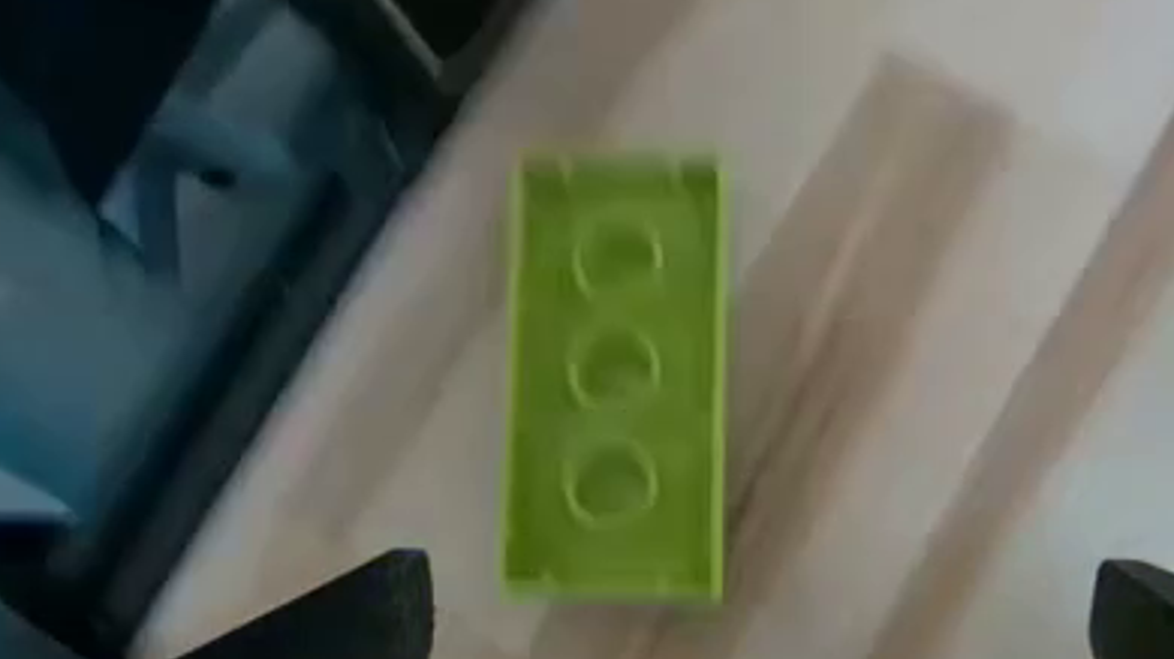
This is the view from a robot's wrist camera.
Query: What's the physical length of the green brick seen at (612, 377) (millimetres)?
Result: 63 millimetres
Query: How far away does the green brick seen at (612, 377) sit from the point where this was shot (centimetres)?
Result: 14.0 centimetres
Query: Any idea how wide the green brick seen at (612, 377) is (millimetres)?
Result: 31 millimetres
